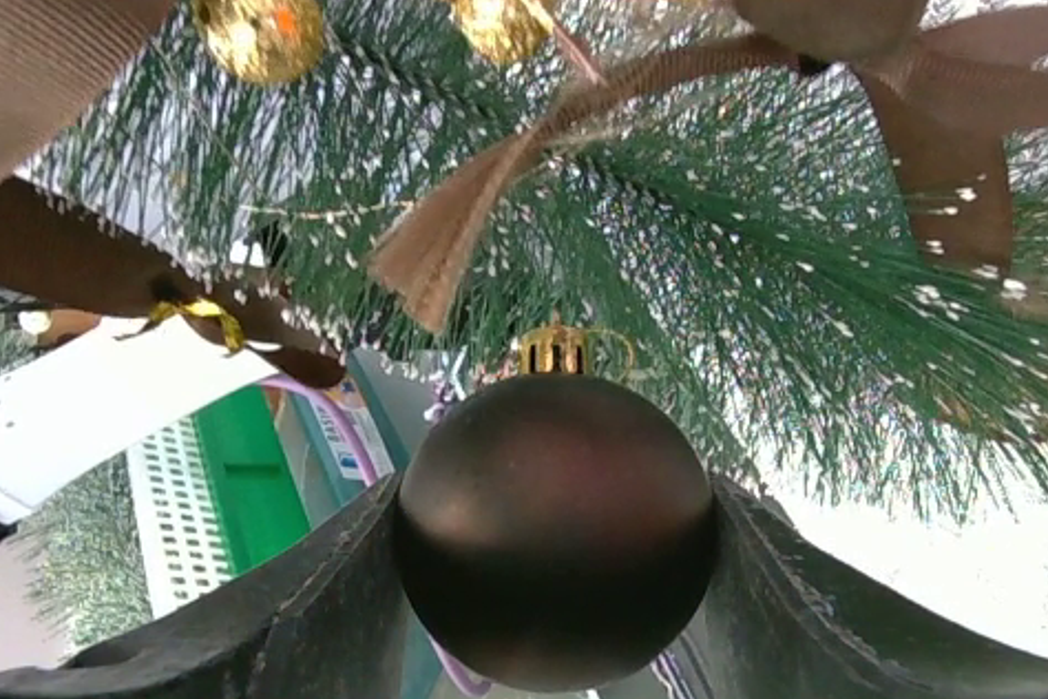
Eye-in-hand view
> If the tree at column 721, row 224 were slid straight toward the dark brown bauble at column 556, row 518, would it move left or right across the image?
left
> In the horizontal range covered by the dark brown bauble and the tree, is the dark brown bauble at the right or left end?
left
